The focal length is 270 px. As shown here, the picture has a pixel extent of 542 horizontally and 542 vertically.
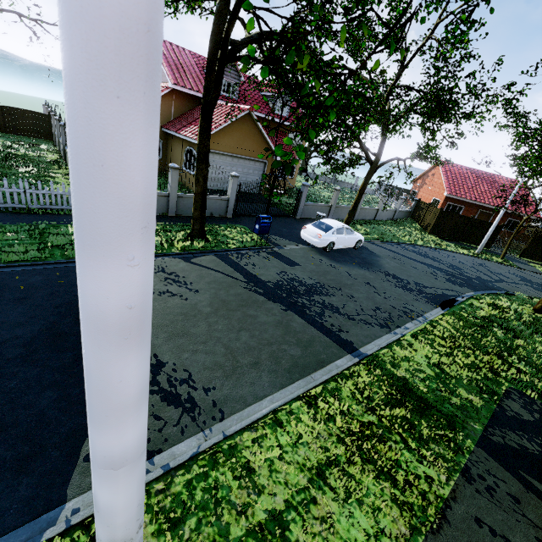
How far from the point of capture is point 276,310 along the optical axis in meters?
8.61

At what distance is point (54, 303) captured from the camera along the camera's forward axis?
662 centimetres

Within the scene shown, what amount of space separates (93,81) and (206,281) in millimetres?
8776

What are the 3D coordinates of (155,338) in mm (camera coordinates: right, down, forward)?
(-2716, 1582, 6367)

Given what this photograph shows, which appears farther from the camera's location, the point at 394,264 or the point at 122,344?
the point at 394,264

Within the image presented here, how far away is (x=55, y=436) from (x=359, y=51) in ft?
63.7

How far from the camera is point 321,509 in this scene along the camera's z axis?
4.02 m

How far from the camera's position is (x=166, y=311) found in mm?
7320

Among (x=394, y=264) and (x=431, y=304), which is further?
(x=394, y=264)

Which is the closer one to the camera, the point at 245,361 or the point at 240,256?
the point at 245,361

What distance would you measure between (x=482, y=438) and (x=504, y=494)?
115 cm

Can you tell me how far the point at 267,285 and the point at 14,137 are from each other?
25.5 m

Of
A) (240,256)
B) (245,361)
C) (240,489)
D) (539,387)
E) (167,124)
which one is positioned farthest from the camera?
(167,124)

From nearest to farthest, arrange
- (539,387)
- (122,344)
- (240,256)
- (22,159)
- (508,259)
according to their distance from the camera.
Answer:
(122,344) < (539,387) < (240,256) < (22,159) < (508,259)

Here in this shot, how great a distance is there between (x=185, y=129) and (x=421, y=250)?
19.2m

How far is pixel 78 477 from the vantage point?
12.4ft

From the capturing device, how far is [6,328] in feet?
18.6

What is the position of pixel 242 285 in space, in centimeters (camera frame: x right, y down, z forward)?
(-99, 52, 948)

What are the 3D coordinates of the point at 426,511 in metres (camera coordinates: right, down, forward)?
(2.46, 3.82, 4.30)

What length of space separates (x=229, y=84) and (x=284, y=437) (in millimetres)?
25717

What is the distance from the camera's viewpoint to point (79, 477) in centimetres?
378

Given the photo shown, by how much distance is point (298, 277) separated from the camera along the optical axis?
1116 centimetres

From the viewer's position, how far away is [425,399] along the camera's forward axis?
6.53 metres
